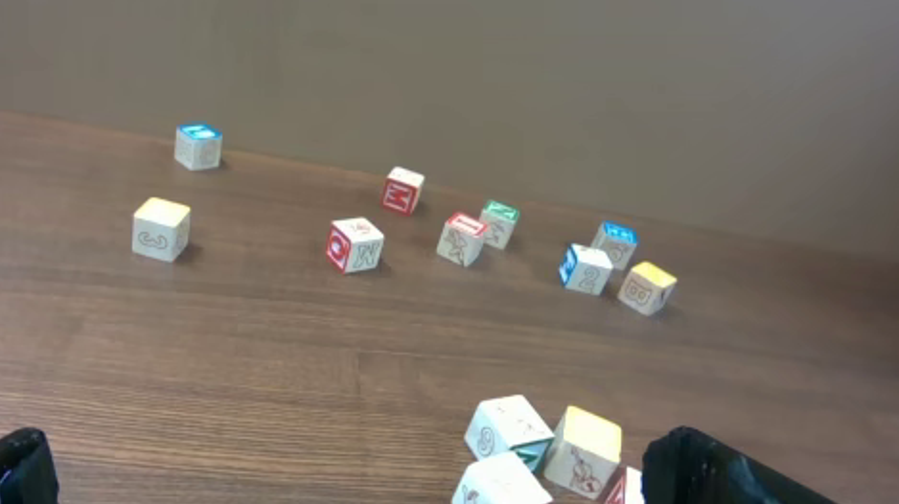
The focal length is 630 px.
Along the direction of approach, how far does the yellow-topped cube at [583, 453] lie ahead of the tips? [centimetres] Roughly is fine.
It's 17 centimetres.
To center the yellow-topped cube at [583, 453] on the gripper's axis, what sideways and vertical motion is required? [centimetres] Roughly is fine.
The gripper should go 11 centimetres right and 16 centimetres down.
